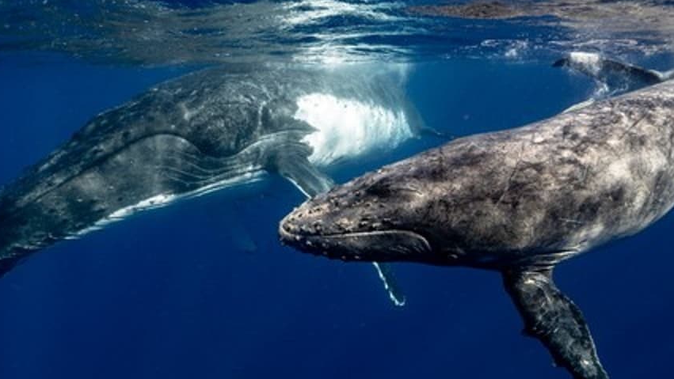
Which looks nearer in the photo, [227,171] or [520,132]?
[520,132]

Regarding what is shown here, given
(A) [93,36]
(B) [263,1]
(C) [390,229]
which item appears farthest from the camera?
(A) [93,36]

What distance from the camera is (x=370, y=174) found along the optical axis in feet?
14.1

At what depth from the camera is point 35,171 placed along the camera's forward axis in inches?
311

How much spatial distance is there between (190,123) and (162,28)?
12.0 m

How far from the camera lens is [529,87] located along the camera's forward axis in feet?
227

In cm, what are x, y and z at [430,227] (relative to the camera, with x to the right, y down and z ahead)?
(66, 26, 393)

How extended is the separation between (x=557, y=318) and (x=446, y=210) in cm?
137

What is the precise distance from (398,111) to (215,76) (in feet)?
25.5

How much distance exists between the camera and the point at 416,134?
19.5 meters

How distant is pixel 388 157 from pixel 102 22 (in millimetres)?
10871

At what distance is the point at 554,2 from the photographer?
16.3 m

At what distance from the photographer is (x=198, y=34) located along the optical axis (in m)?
20.8

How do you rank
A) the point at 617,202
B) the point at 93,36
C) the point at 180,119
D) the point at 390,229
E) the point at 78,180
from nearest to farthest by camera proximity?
the point at 390,229, the point at 617,202, the point at 78,180, the point at 180,119, the point at 93,36

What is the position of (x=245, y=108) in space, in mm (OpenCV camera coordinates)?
(-1676, -1500, 10215)

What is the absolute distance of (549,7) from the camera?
16940 millimetres

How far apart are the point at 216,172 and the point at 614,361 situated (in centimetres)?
4300

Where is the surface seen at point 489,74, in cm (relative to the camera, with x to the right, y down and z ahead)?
(1402, -1060, 5066)

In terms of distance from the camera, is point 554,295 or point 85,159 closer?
point 554,295

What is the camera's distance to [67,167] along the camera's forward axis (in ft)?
25.9

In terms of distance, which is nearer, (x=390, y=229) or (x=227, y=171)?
(x=390, y=229)

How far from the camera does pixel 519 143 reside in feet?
14.6

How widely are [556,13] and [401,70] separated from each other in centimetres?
1796
